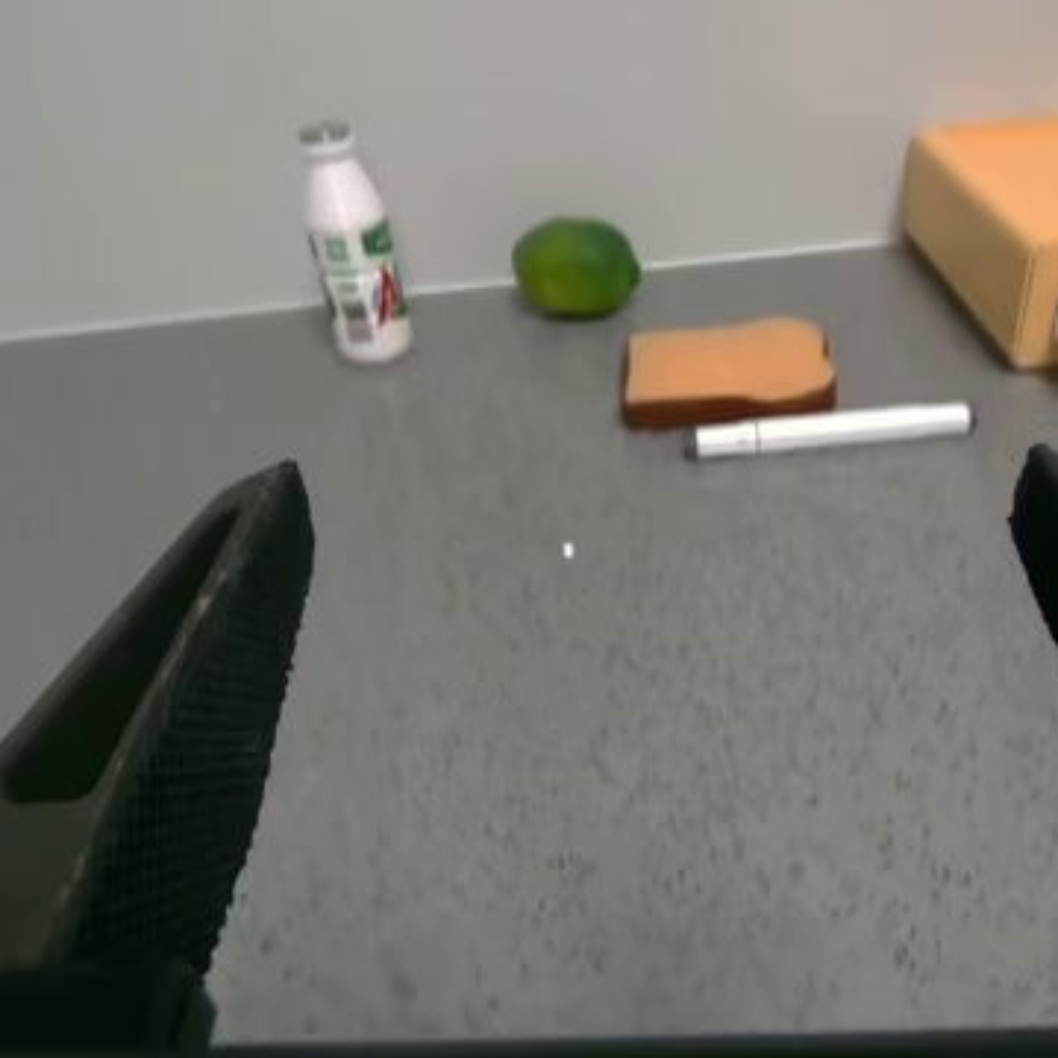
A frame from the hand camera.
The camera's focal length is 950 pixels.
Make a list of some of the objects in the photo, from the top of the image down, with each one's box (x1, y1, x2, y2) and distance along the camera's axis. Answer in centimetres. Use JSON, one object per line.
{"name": "white plastic bottle", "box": [300, 120, 411, 364], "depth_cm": 56.3}
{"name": "green lime", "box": [511, 217, 641, 317], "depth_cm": 61.7}
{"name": "bread slice", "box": [623, 317, 835, 429], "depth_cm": 52.9}
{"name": "white marker", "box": [688, 403, 973, 461], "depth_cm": 49.1}

